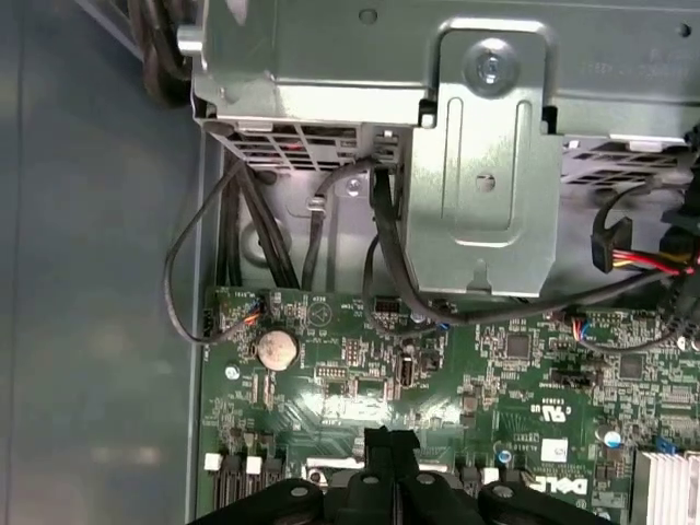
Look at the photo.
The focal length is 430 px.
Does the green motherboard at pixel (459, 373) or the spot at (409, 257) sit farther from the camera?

The green motherboard at pixel (459, 373).

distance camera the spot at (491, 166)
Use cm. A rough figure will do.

The depth is 14 centimeters.

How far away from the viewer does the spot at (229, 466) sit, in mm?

It's roughly 210 millimeters from the lens.

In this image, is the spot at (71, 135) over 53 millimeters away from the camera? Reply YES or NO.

YES

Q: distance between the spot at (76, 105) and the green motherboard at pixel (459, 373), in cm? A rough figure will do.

I get 20 centimeters.

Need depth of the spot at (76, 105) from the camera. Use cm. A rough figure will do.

Approximately 12 centimeters.

